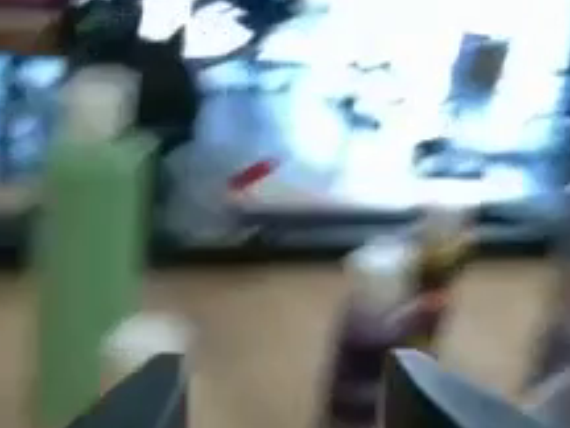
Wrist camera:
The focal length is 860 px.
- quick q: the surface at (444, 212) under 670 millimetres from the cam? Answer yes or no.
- yes
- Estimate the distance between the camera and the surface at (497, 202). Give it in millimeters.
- around 774 millimetres
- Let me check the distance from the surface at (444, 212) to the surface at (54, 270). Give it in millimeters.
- around 226 millimetres
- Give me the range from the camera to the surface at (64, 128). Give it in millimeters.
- around 408 millimetres
